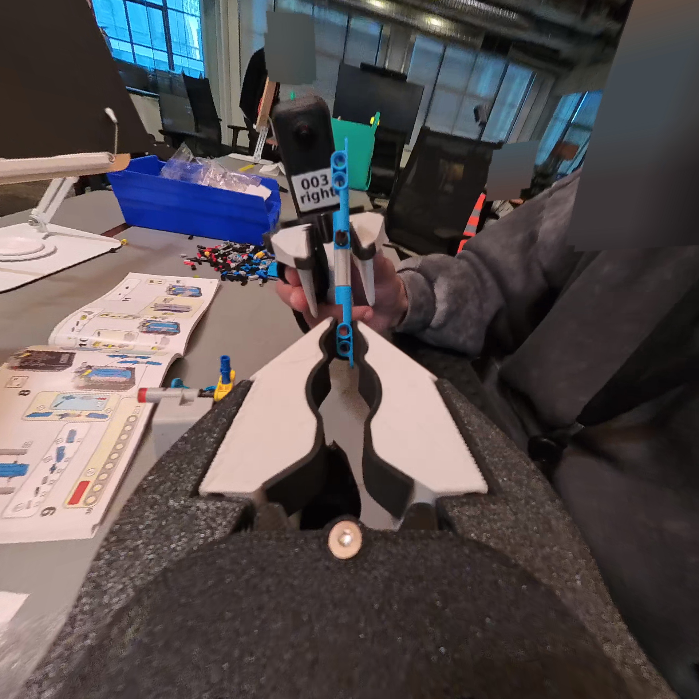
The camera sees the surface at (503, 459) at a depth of 7.0cm.
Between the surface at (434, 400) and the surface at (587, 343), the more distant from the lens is the surface at (587, 343).
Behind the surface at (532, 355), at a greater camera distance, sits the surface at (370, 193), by 318.7cm.
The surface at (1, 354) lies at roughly 28.5cm from the camera.
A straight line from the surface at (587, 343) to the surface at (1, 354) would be 57.2cm long.
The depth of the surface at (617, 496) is 24.6cm.
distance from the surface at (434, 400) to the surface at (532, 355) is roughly 31.9cm
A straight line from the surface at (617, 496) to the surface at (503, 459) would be 27.6cm long.
